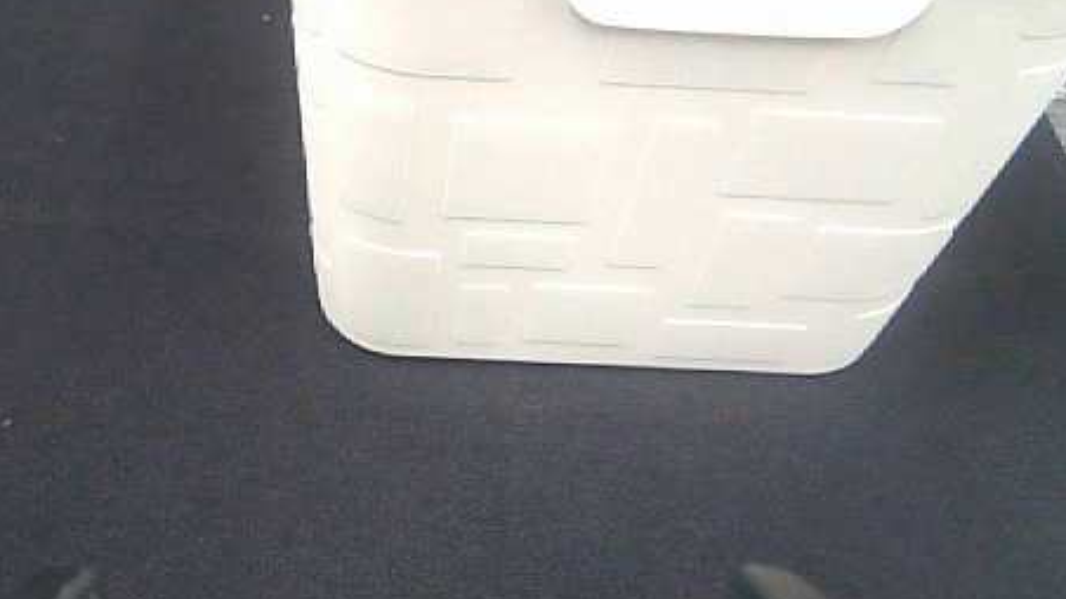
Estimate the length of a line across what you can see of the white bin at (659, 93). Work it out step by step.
Real size ≈ 20.7 cm
Opposite edges: (303, 96), (1053, 96)
Apparent size = 1053 - 303 = 750 px
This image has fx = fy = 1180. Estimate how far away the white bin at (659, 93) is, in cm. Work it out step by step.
Depth = focal length · real size / apparent size = 1180 · 20.7 / 750 = 32.6 cm
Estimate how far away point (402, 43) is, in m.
0.310
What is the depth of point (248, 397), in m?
0.432
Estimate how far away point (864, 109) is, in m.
0.328
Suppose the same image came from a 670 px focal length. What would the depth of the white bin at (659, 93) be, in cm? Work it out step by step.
Depth = focal length · real size / apparent size = 670 · 20.7 / 750 = 18.5 cm
